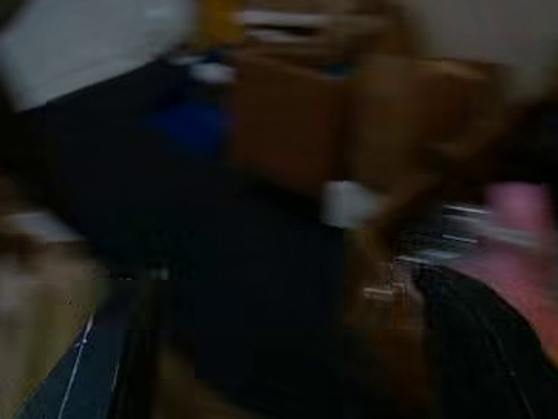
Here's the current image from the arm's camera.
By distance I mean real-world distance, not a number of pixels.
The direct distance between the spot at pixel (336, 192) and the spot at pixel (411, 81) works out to 0.236 m.
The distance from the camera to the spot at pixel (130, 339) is 0.087 m.
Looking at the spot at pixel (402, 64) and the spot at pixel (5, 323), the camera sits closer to the spot at pixel (5, 323).
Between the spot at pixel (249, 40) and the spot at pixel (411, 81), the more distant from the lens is the spot at pixel (249, 40).
